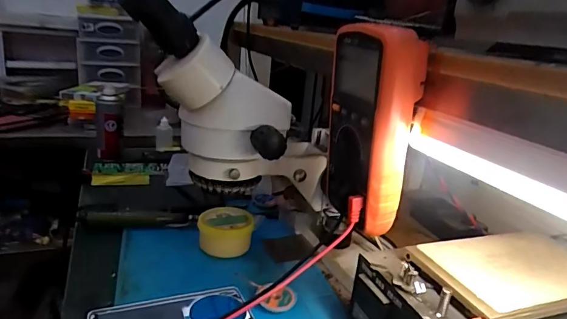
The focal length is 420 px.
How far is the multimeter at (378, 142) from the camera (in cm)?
38.1
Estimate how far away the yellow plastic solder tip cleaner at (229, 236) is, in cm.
59.0
